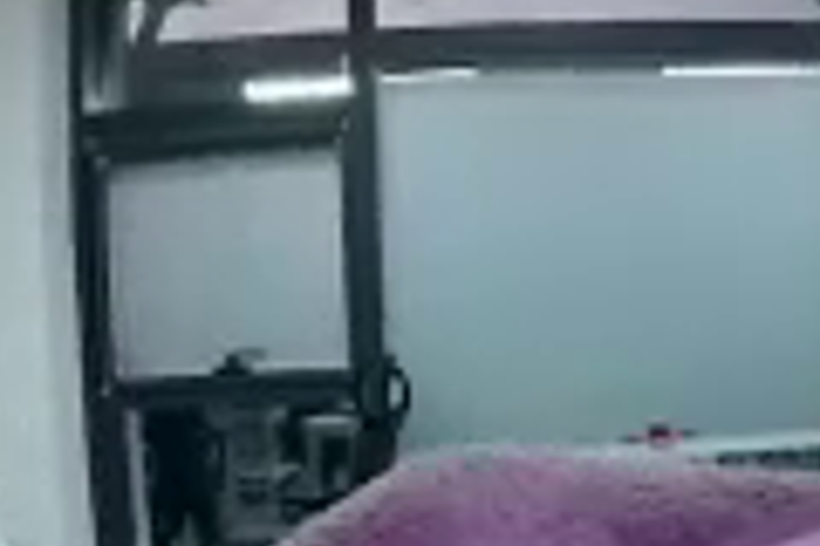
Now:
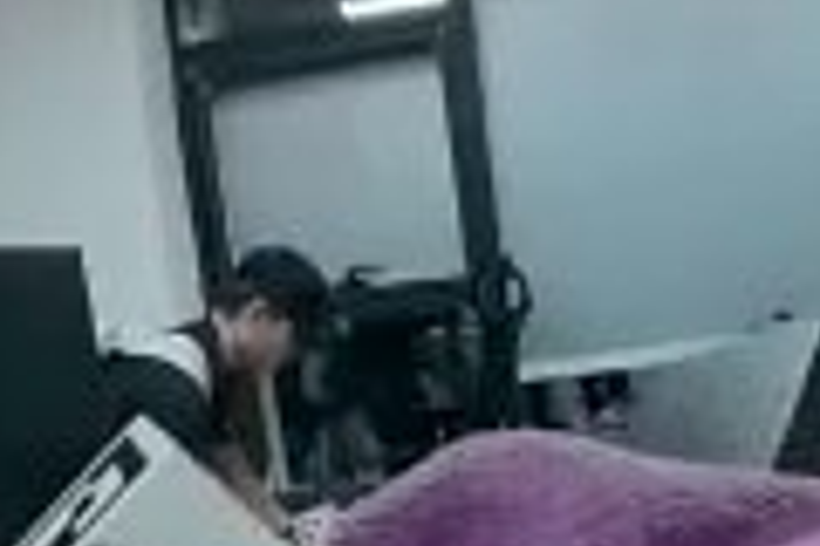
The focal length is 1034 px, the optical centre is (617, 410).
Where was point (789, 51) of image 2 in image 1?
[680, 171]
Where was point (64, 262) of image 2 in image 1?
out of view
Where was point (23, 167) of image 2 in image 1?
out of view
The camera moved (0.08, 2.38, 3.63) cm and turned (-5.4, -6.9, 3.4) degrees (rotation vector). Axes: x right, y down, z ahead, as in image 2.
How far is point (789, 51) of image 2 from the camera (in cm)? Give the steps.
Match in image 1: (680, 171)
Lens distortion: too large to triangulate
Depth by eye ≈ 297.4 cm
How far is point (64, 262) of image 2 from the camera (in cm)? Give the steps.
Match in image 1: out of view, so can't triangulate
Depth by eye ≈ 99.4 cm
